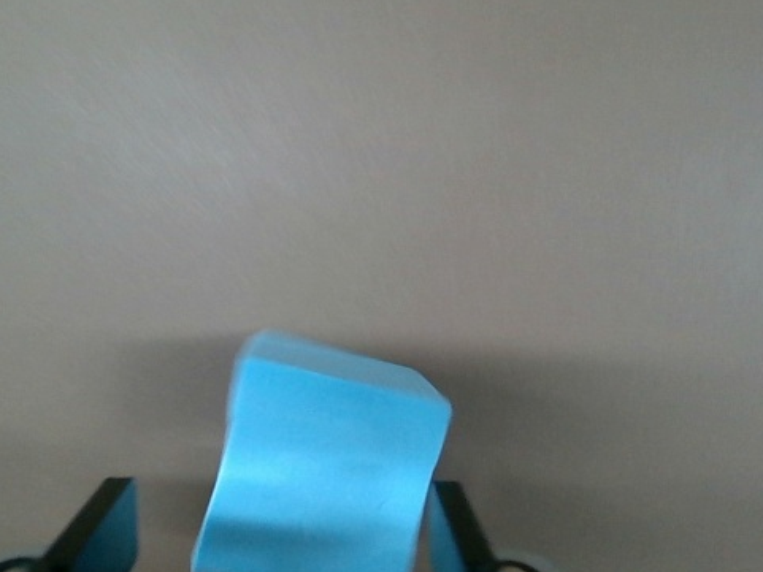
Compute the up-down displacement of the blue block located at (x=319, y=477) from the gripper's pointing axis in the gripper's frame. Shift 10 mm up to line up.
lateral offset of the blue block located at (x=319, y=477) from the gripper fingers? 10 mm to the right or so.
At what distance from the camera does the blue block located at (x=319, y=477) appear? 157 mm from the camera.
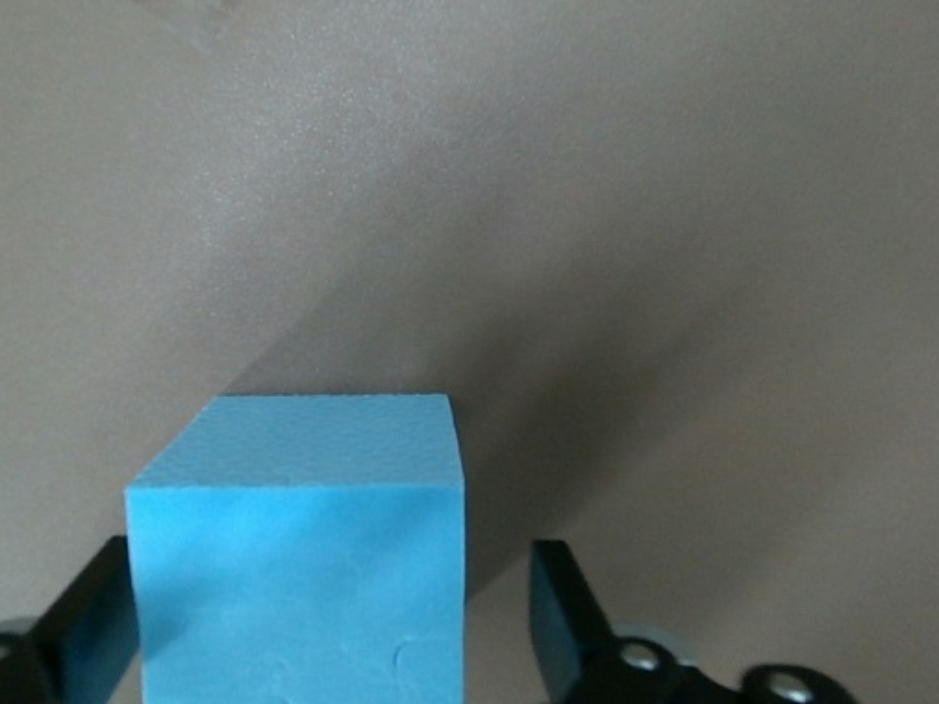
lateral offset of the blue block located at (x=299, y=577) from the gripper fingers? 5 mm to the left or so.
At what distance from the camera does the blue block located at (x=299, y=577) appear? 124 mm from the camera.
